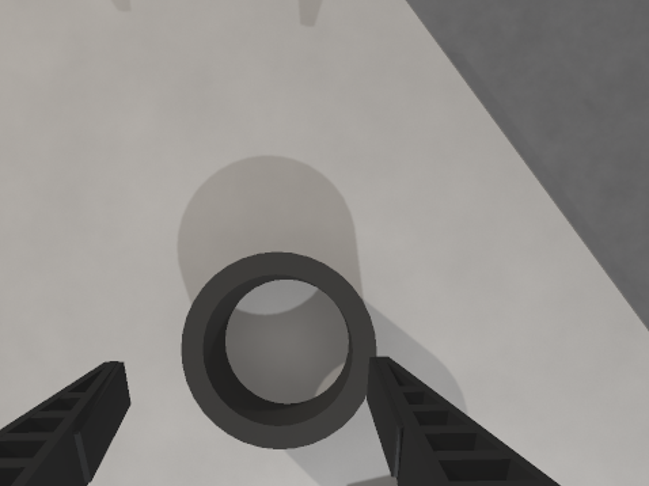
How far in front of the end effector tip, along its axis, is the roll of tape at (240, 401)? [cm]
approximately 8.9cm
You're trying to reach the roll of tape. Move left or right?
left
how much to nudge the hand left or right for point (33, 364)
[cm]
left by 15.1cm
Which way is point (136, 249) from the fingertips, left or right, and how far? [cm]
left by 8.1cm
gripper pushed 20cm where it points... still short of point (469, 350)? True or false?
false
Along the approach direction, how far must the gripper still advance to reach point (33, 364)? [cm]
approximately 13.7cm
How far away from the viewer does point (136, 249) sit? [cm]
approximately 27.9cm
